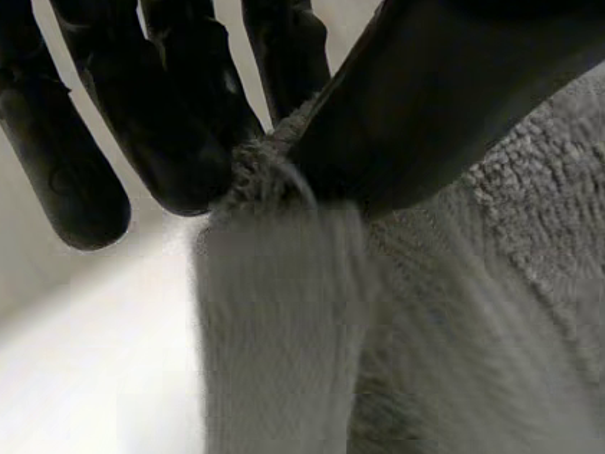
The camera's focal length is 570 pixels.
pixel (61, 391) z-depth:
16.4in
further back: pixel (130, 451) or pixel (171, 341):
pixel (171, 341)
pixel (75, 285) depth (from camera):
23.7in
nearer of pixel (17, 385) and pixel (10, 433):
pixel (10, 433)
depth to pixel (25, 354):
20.2in
measured distance pixel (17, 385) to pixel (171, 341):
6.4in
